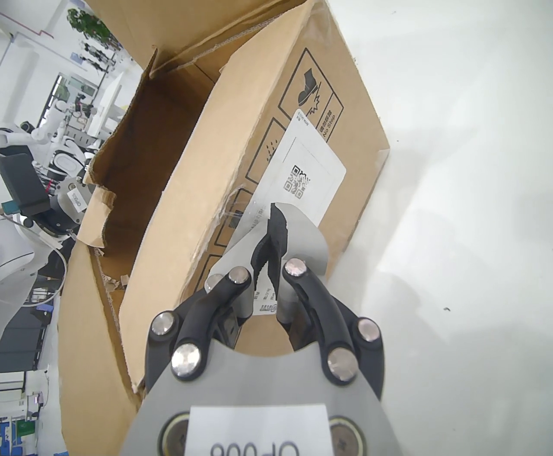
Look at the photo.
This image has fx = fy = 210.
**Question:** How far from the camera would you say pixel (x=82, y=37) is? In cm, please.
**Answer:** 457.1 centimeters.

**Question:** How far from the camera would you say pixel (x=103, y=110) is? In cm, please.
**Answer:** 172.0 centimeters.

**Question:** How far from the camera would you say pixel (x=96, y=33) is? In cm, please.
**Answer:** 430.4 centimeters.

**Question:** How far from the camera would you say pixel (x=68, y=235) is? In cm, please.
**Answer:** 33.3 centimeters.

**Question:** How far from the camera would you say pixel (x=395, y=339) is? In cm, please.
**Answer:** 16.7 centimeters.

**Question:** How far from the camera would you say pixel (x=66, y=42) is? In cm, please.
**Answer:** 448.6 centimeters.

